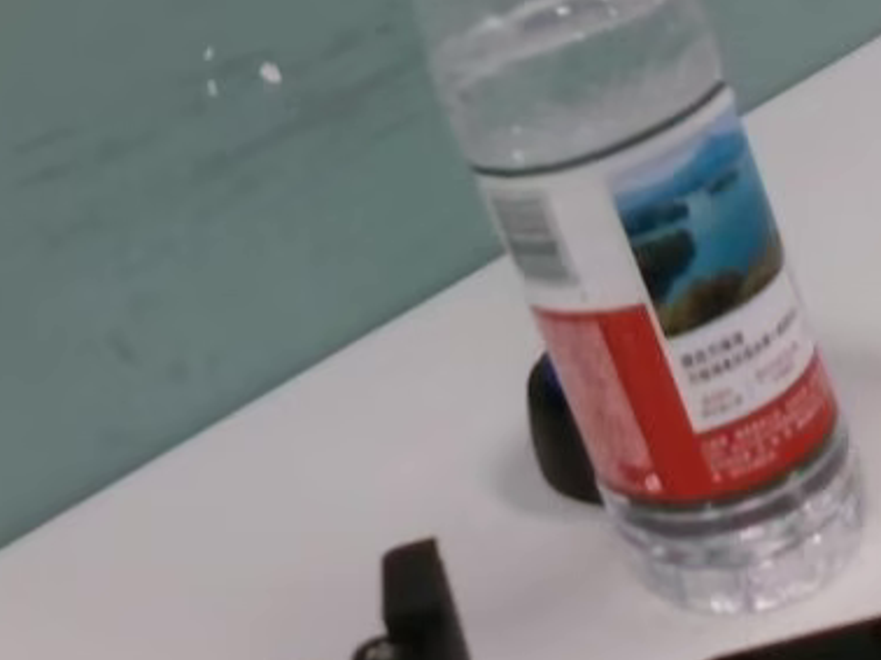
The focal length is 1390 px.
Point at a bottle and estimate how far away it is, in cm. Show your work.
Pixel: (574, 64)
Opposite edges: (484, 192), (732, 95)
Span in pixels = √((732 − 484)² + (192 − 95)²) = 266 px
Real span ≈ 6.0 cm
Depth = focal length × real span / span in pixels = 1390 × 6.0 / 266 = 31.4 cm
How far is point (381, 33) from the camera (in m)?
0.615
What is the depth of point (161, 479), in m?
0.564
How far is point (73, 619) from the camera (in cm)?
48.4
